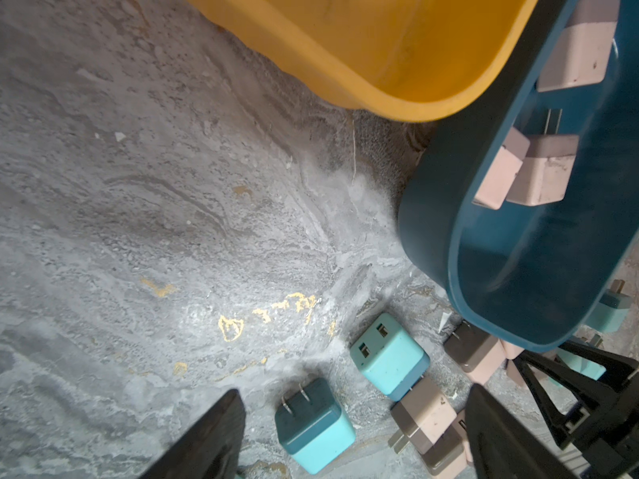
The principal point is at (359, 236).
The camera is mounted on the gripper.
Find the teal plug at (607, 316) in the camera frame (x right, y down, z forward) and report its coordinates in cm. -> (29.6, 7.9, 31.3)
